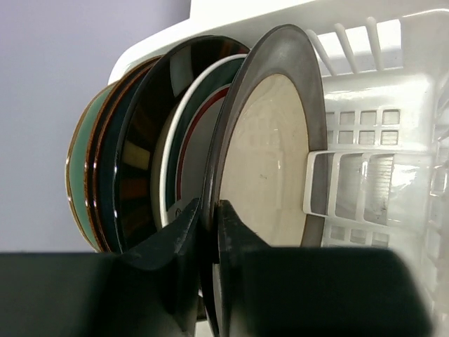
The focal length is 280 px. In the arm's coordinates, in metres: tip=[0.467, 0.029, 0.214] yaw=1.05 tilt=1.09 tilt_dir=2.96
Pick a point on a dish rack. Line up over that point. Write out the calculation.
Dish rack: at (382, 49)
Spot straight below the gripper: (249, 203)
Error right in the image ~ 0.084 m
Error up in the image ~ 0.121 m
Image right, in the arm's axes = (cos(yaw), sin(yaw)) = (cos(1.05), sin(1.05)) = (0.498, 0.867)
Image up, in the arm's axes = (-sin(yaw), cos(yaw)) = (-0.867, 0.498)
Move = error right * image right + error up * image up = 0.084 * (0.498, 0.867) + 0.121 * (-0.867, 0.498) = (-0.063, 0.133) m
Goal = tip + move = (0.467, 0.029) + (-0.063, 0.133) = (0.404, 0.162) m
Distance to move = sqrt((-0.063)**2 + 0.133**2) = 0.147 m
Lined up before the move (within 0.02 m)? 0.147 >= 0.02, so no
